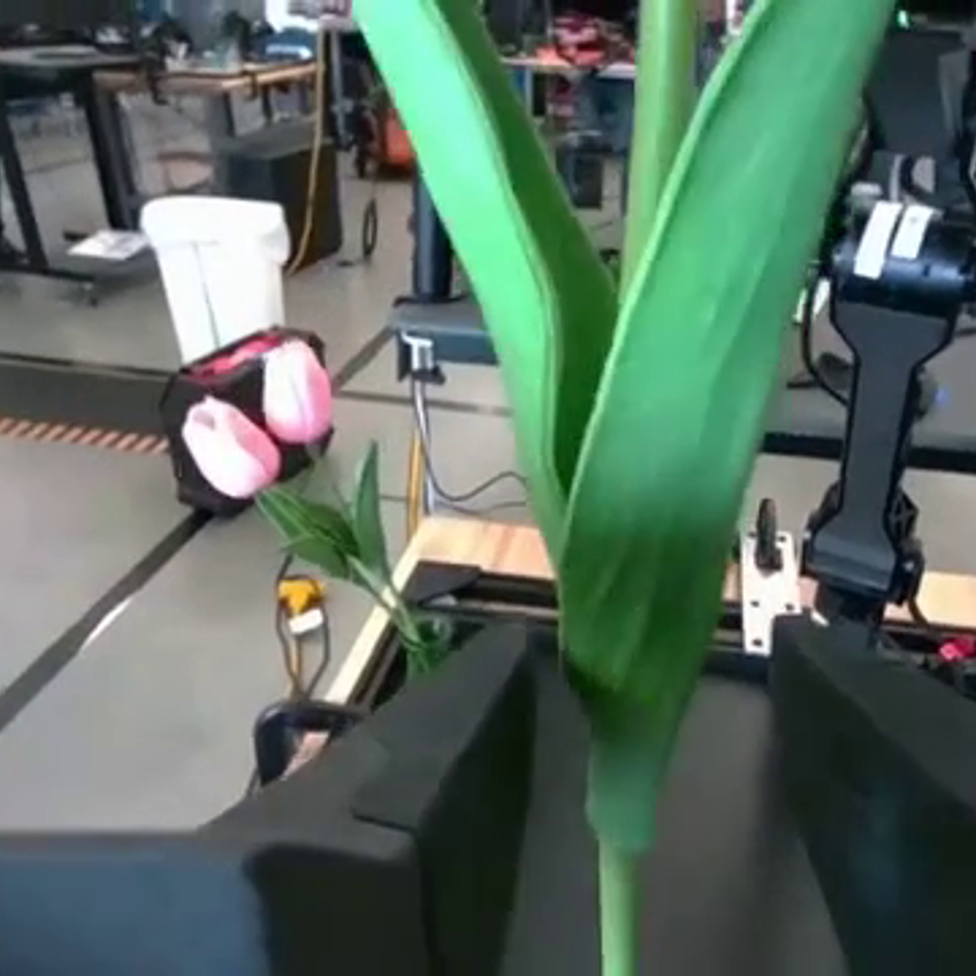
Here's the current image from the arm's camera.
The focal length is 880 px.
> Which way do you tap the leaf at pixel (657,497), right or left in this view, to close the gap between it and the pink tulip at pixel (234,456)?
Left
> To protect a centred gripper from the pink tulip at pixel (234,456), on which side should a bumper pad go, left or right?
Left
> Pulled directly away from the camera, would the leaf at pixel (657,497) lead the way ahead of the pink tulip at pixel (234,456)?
No
